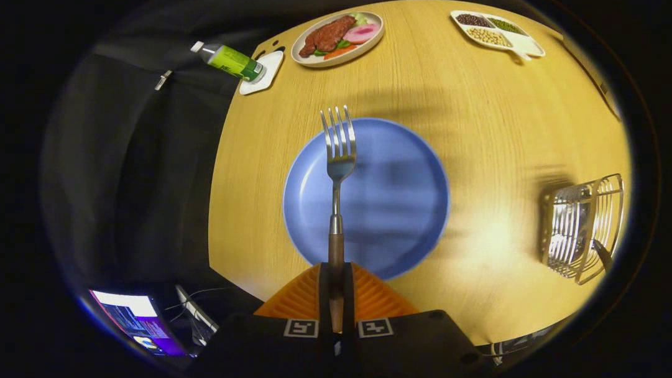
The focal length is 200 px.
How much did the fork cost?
The photo doesn't show the fork's price, so I can't tell.
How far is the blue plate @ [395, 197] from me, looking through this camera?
21.3 cm
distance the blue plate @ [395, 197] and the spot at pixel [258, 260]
26.0 cm
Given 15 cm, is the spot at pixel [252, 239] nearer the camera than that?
No
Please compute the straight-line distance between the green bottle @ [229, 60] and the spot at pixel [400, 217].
46.6 cm
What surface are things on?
A light wooden table
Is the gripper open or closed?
Closed on a fork's handle
